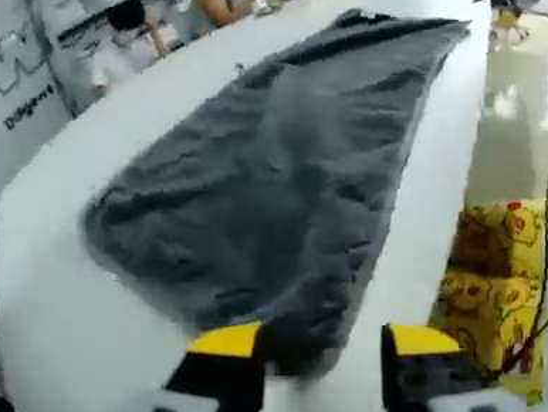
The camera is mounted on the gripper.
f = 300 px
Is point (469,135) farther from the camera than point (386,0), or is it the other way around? Point (386,0)
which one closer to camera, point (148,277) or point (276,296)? Point (276,296)
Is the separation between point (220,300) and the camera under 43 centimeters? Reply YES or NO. YES
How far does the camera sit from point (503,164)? About 120.8 centimeters
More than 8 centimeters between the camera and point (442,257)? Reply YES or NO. YES
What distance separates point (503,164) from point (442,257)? About 153.7 centimeters
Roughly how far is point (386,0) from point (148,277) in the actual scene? About 119.0 centimeters
